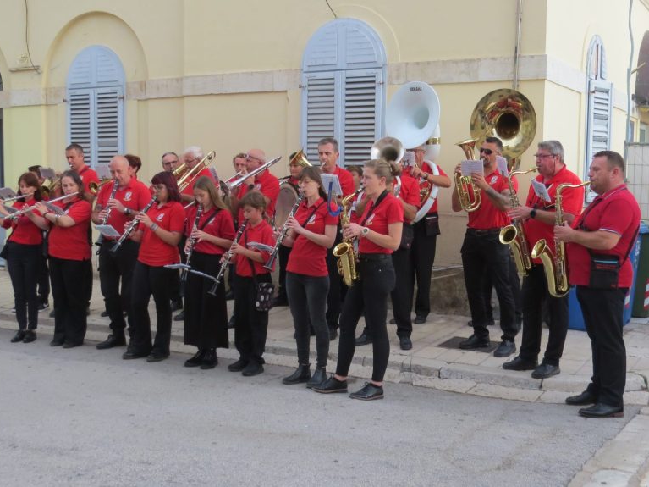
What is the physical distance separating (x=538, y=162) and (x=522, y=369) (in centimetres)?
169

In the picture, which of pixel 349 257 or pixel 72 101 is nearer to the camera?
pixel 349 257

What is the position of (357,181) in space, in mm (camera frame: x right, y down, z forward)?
(338, -633, 8381)

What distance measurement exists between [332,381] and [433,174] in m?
2.82

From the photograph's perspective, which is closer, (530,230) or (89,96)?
(530,230)

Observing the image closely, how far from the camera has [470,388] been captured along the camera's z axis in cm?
654

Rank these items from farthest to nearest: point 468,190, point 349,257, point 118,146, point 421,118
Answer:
point 118,146
point 421,118
point 468,190
point 349,257

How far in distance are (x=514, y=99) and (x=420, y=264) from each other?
195 centimetres

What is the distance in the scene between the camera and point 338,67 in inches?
384

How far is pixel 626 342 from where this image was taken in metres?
7.67

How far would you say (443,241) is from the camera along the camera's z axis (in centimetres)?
921

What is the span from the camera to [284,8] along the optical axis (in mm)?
10103

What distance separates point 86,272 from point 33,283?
634 mm

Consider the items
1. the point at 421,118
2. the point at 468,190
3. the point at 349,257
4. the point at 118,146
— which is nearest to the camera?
the point at 349,257

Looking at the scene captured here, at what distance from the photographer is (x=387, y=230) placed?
236 inches

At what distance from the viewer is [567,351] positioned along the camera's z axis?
7.39 meters

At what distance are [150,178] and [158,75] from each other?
4.66ft

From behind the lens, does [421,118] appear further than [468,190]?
Yes

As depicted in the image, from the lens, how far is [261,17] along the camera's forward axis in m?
10.3

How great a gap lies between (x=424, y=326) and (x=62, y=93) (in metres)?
6.94

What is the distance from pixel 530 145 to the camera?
8.52 meters

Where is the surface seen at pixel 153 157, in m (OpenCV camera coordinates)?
(-2.37, -1.20, 11.31)

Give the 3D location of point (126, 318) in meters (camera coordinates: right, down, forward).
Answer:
(-2.26, 0.86, 9.30)
